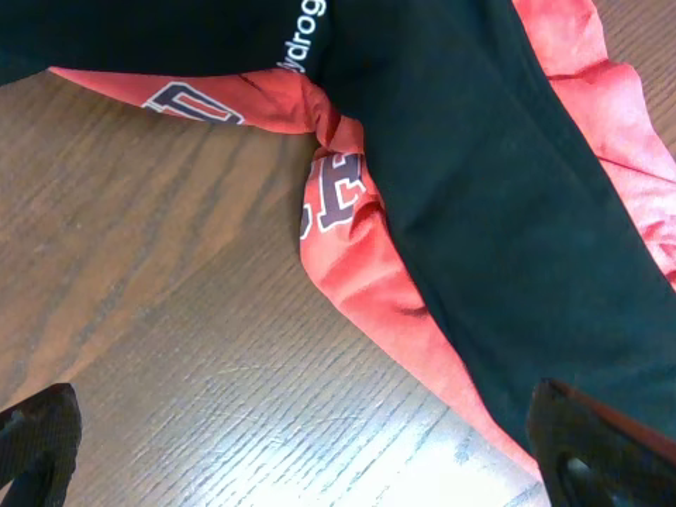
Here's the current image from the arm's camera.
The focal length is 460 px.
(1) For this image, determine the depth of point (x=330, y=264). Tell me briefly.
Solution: About 24cm from the camera.
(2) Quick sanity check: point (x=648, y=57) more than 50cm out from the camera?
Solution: nope
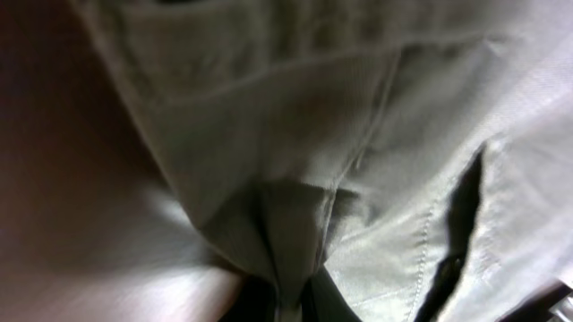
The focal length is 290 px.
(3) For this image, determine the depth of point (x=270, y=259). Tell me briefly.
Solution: About 9cm from the camera.
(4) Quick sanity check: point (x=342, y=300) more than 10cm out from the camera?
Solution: nope
